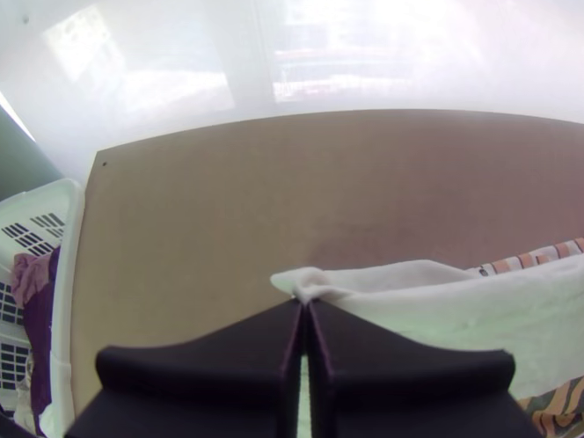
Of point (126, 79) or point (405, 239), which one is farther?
point (126, 79)

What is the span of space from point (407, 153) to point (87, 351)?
15.13 inches

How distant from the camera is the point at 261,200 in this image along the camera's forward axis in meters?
0.281

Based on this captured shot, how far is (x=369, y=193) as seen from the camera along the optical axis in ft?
0.896

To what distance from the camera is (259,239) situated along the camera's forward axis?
0.869ft

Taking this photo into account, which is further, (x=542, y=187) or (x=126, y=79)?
(x=126, y=79)

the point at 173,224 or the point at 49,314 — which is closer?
the point at 173,224

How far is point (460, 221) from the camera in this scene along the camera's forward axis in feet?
0.826

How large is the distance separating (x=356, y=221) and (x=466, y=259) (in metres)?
0.107

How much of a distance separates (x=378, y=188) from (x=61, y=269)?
0.347 meters

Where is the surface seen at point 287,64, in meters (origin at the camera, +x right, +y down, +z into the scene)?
(-0.010, -0.265, 0.473)

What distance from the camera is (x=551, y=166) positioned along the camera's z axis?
266 millimetres

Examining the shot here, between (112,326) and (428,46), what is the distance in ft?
1.972

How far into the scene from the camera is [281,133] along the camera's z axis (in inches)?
12.40

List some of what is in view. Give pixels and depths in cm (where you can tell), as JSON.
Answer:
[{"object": "white basket", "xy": [65, 334], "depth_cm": 23.5}, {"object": "shirt", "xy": [570, 309]}]

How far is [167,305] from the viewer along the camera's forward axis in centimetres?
24.7

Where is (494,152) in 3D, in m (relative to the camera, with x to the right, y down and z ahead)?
(0.227, -0.077, 0.281)

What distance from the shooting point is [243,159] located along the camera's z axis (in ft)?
1.000
